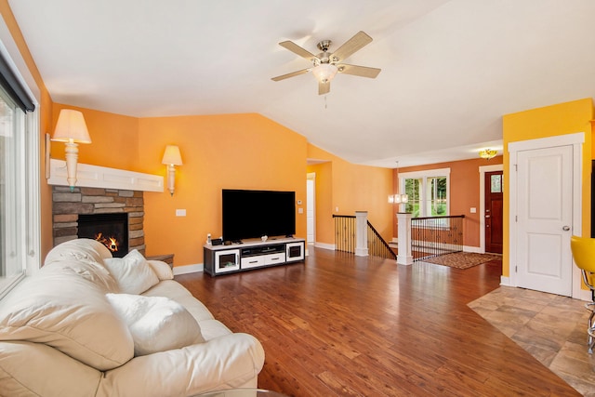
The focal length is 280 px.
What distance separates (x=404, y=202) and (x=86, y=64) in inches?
311

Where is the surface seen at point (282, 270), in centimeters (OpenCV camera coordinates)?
(-29, 134, 515)

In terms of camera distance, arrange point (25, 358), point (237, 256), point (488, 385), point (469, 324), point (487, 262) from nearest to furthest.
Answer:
point (25, 358)
point (488, 385)
point (469, 324)
point (237, 256)
point (487, 262)

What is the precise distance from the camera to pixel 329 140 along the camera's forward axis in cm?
649

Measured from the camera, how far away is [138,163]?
14.6 ft

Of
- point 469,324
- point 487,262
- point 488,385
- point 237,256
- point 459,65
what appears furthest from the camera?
point 487,262

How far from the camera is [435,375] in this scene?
202 centimetres

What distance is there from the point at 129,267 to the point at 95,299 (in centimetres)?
149

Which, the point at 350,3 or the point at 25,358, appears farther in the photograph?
the point at 350,3

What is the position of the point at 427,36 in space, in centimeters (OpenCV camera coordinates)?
(146, -182, 311)

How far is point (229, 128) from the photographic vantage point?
5.33m

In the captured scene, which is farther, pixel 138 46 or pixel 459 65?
pixel 459 65

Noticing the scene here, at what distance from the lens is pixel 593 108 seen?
352 cm

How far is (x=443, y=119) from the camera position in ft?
15.0

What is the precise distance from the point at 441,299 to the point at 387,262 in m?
2.14

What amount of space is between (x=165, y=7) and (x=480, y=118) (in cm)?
450

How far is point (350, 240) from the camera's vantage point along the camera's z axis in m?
7.41

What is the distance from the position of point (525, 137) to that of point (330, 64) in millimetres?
3196

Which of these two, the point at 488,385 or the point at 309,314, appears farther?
the point at 309,314

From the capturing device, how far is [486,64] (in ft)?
10.9

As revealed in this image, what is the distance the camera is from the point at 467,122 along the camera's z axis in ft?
14.8

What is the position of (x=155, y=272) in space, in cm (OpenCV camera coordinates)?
(-147, 77, 285)

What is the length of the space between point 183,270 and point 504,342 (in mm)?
4525
